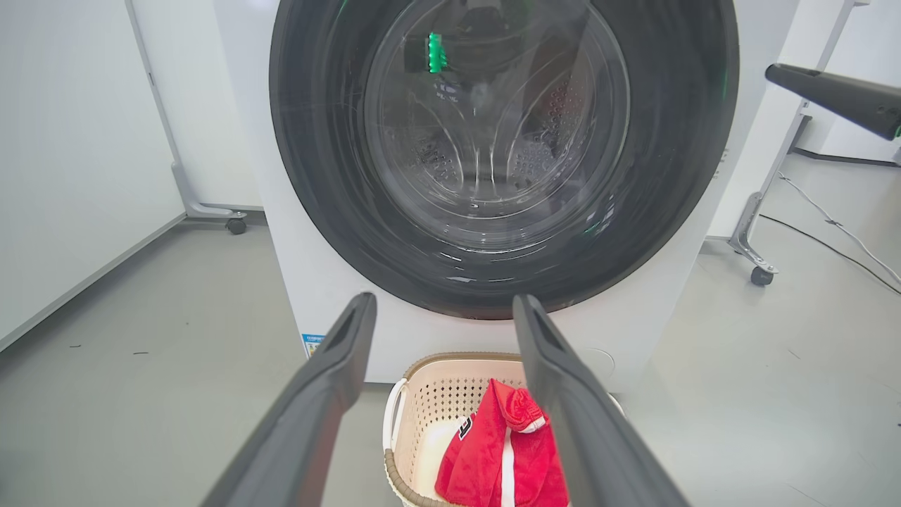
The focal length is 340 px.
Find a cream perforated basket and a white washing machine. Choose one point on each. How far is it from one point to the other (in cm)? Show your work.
Cream perforated basket: at (439, 389), depth ≈ 54.6 cm
White washing machine: at (486, 134), depth ≈ 41.7 cm
Gap across the image ≈ 35.9 cm
Depth gap = 54.6 - 41.7 = 12.9 cm
Distance = √(gap across the image² + depth gap²) = √(35.9² + 12.9²) = 38.1 cm
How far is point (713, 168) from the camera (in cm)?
34.6
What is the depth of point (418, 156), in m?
0.431
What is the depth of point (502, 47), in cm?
36.1
